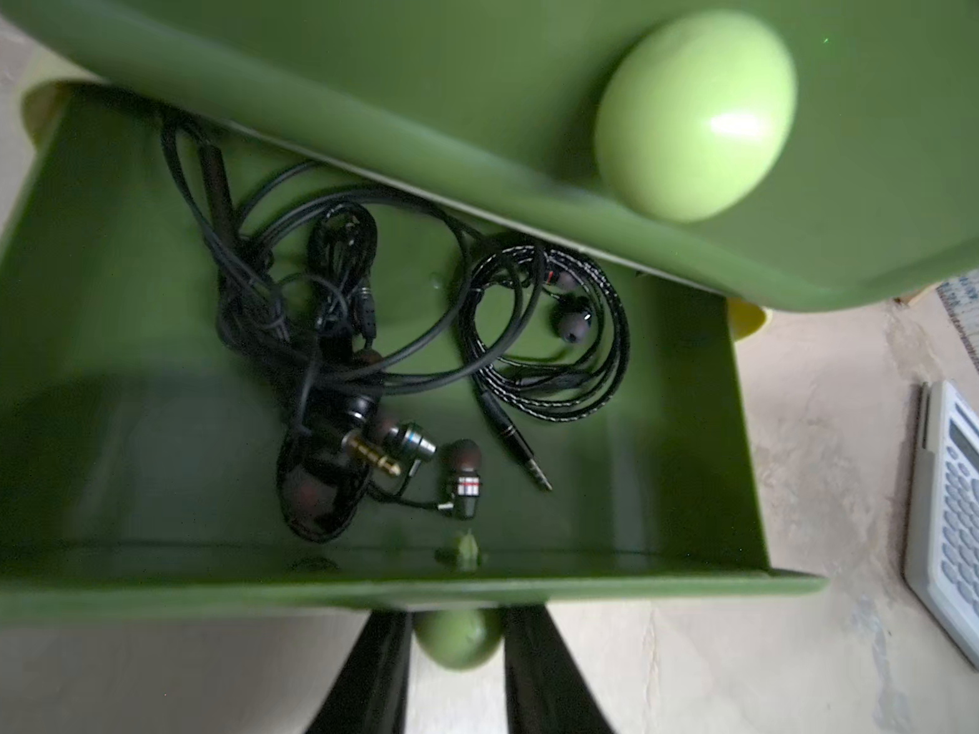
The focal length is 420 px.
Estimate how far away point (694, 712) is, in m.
0.16
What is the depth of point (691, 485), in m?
0.15
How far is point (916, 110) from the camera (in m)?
0.06
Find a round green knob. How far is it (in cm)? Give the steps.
Location: (700, 97)
Edges: (614, 74), (778, 155)
Span in the image = sqrt((778 - 614)^2 + (155 - 74)^2) = 183 px
True span: about 2.3 cm
Distance = focal length * true span / span in the image = 420 * 2.3 / 183 = 5.3 cm
